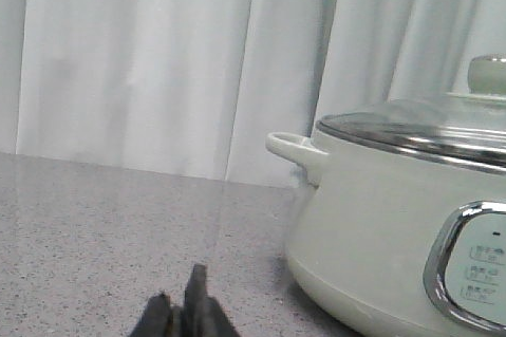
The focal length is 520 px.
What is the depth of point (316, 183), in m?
0.362
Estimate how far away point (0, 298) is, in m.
0.352
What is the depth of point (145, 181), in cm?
72.5
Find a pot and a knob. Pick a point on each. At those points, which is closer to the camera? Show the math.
Pot: pixel (399, 249), depth ≈ 30.9 cm
Knob: pixel (497, 74), depth ≈ 35.7 cm
Compare the depths: 30.9 < 35.7
Closer: pot
